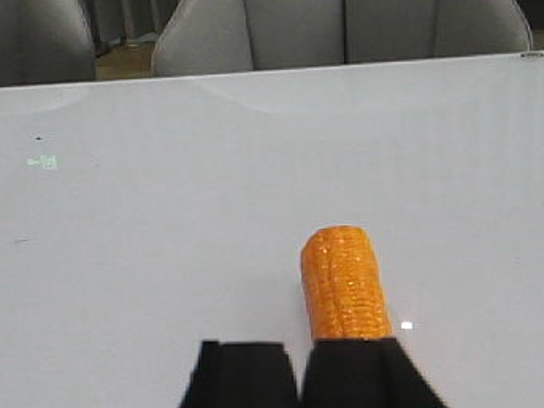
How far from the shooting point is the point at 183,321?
18.28 inches

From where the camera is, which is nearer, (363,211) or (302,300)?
(302,300)

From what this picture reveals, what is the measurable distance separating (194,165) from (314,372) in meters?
0.576

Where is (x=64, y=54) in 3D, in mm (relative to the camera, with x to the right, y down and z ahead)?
(-288, -207, 1090)

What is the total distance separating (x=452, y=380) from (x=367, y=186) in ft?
0.773

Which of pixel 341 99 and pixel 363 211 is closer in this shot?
pixel 363 211

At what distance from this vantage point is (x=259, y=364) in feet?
0.371

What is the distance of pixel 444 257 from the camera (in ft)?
1.642

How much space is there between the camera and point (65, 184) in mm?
666

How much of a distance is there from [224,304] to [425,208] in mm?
175

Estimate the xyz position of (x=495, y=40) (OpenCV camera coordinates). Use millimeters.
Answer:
(273, -200, 948)

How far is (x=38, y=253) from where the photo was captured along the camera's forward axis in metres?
0.560

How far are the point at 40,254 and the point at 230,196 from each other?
0.149 metres

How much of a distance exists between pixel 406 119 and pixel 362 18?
0.336m

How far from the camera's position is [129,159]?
0.705m

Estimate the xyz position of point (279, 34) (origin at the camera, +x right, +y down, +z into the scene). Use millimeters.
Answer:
(11, -225, 1029)

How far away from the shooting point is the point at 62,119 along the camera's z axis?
824 millimetres

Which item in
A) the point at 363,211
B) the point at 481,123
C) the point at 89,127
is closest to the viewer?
the point at 363,211

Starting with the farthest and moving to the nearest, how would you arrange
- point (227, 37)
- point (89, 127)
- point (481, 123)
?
1. point (227, 37)
2. point (89, 127)
3. point (481, 123)

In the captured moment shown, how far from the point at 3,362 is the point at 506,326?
0.281 m

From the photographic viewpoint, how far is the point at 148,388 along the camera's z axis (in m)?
0.412

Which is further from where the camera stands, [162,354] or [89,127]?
[89,127]

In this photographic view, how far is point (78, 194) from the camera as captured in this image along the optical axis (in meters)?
0.646
